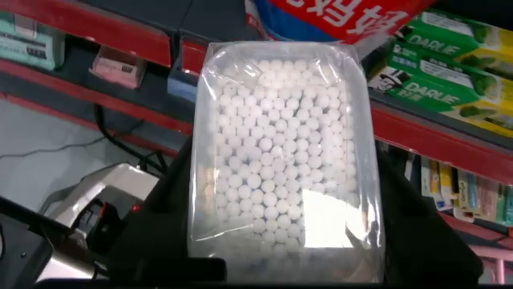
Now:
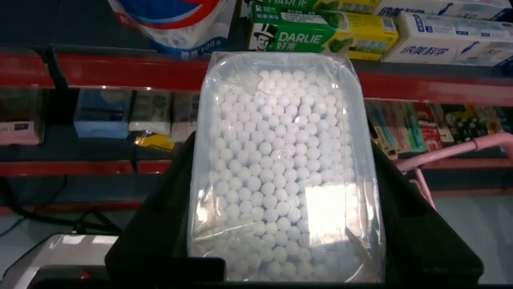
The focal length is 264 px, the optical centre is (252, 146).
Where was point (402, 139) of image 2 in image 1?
[488, 204]
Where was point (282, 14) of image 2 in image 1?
[422, 62]
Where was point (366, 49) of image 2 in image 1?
[506, 125]
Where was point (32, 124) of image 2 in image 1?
[135, 69]
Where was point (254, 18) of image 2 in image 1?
[389, 60]
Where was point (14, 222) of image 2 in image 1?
[98, 138]
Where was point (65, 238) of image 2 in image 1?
[130, 167]
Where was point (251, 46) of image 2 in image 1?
[371, 84]
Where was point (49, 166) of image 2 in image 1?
[137, 109]
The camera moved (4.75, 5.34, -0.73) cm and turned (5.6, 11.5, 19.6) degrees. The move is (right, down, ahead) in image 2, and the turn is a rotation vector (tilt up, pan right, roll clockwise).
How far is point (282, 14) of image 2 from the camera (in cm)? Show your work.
Match in image 1: (422, 62)
Lens distortion: small
Corrected for the turn = (422, 62) rotated by (-5.6, -11.5, -19.6) degrees = (324, 58)
Disparity in y = 58 − 14 = 44 px
Pixels from centre = 58 − 146 = -88 px
Depth = (focal length × move down − pixels from centre × move ahead) ÷ disparity = (264 × 5.34 − (-88) × (-0.73)) ÷ 44 = (1409.76 − 64.24) ÷ 44 = 1345.52 ÷ 44 = 30.6 cm
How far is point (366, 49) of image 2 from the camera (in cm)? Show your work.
Match in image 1: (506, 125)
Lens distortion: small
Corrected for the turn = (506, 125) rotated by (-5.6, -11.5, -19.6) degrees = (404, 89)
Disparity in y = 89 − 49 = 40 px
Pixels from centre = 89 − 146 = -57 px
Depth = (focal length × move down − pixels from centre × move ahead) ÷ disparity = (264 × 5.34 − (-57) × (-0.73)) ÷ 40 = (1409.76 − 41.61) ÷ 40 = 1368.15 ÷ 40 = 34.2 cm
